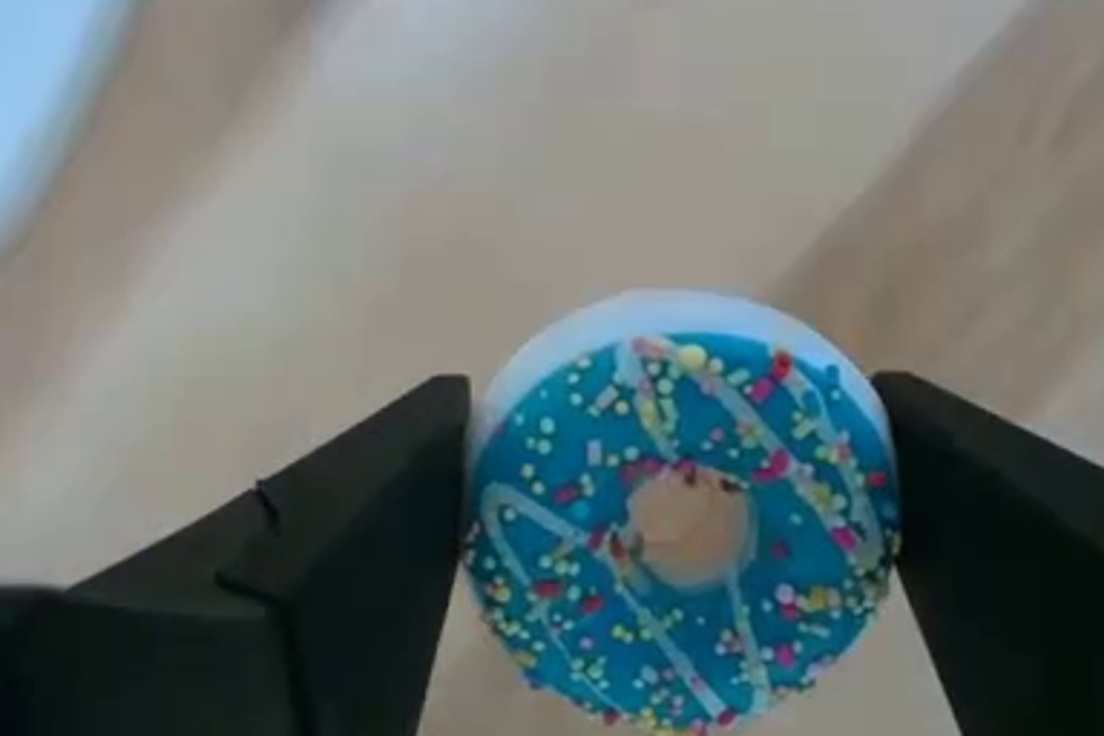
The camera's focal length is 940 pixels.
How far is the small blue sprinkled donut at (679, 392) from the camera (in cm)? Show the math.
True size ≈ 4.2 cm
Edge pixels: (466, 501), (897, 524)
Size in pixels = √((897 − 466)² + (524 − 501)²) = 432 px
Depth = focal length × true size / size in pixels = 940 × 4.2 / 432 = 9.1 cm
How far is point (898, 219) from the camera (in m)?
0.151
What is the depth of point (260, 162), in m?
0.157
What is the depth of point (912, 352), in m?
0.154
